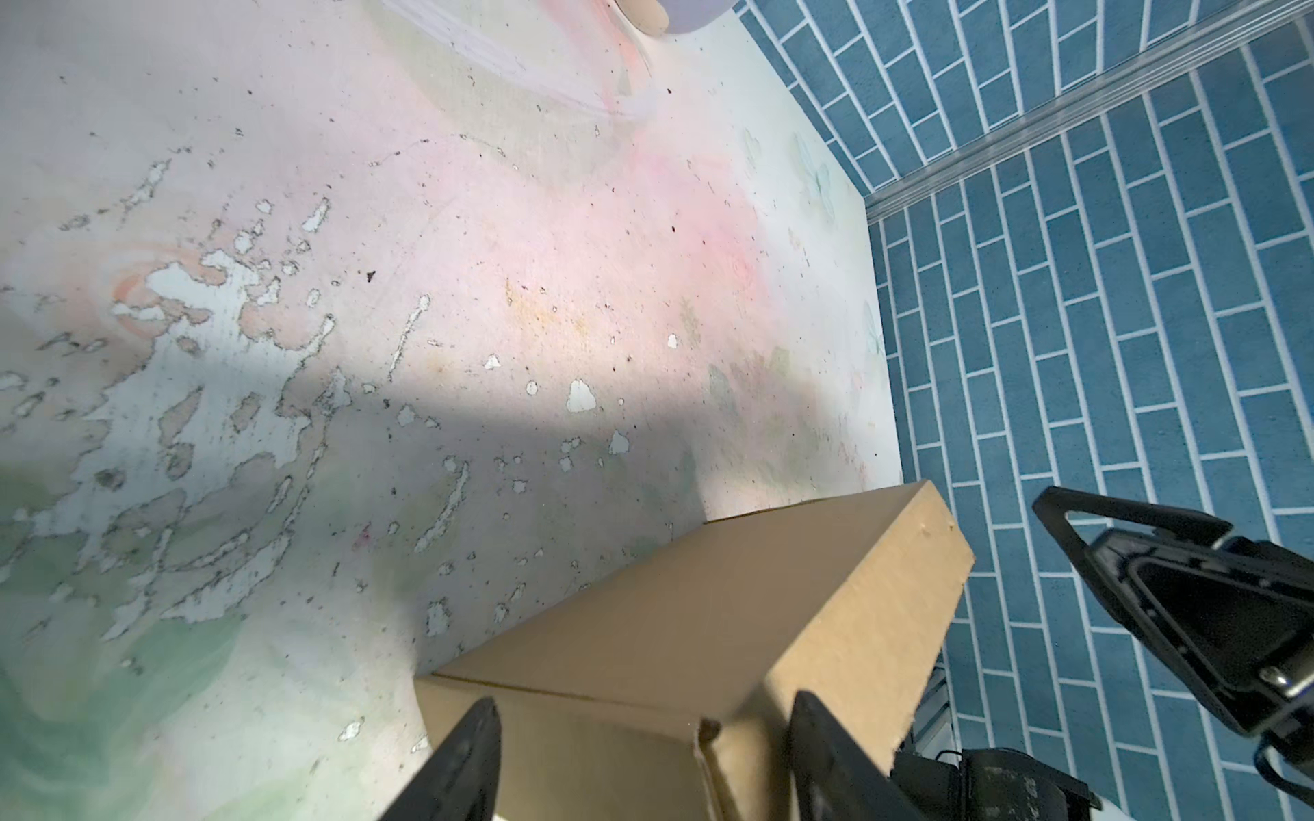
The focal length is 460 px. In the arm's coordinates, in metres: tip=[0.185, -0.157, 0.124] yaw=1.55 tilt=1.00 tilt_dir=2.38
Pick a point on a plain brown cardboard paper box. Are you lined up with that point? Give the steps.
Plain brown cardboard paper box: pixel (645, 682)
Spot straight below the gripper: (635, 716)
Gap right in the image ≈ 0.017 m
Gap up in the image ≈ 0.001 m
Image right, in the arm's axes = (cos(yaw), sin(yaw)) = (cos(1.55), sin(1.55)) = (0.021, 1.000)
Image up, in the arm's axes = (-sin(yaw), cos(yaw)) = (-1.000, 0.021)
Move = gap right × image right + gap up × image up = 0.017 × (0.021, 1.000) + 0.001 × (-1.000, 0.021) = (-0.001, 0.017) m
Goal = tip + move = (0.185, -0.157) + (-0.001, 0.017) = (0.184, -0.140) m
Distance to move = √((-0.001)² + 0.017²) = 0.017 m
Lined up (within 0.02 m)? 0.017 < 0.02, so yes
